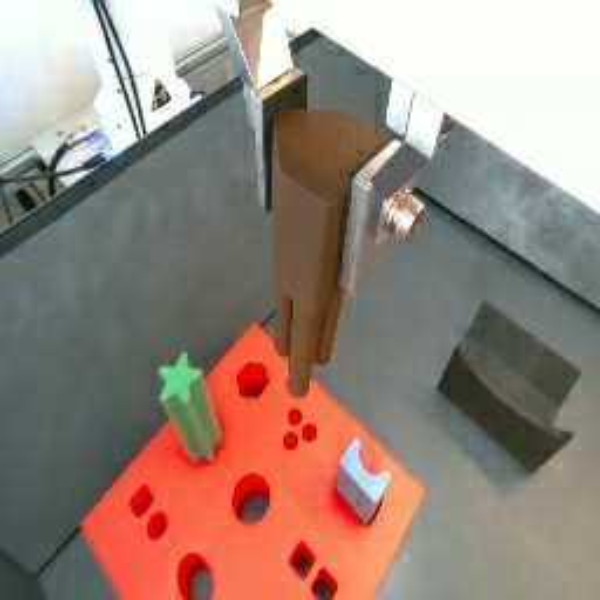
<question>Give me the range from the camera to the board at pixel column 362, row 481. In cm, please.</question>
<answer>30.4</answer>
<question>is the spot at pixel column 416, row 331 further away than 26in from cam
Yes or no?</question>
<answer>no</answer>
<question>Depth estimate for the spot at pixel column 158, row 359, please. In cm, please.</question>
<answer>42.0</answer>
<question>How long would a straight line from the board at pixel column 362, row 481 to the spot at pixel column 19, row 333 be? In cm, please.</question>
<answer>33.2</answer>
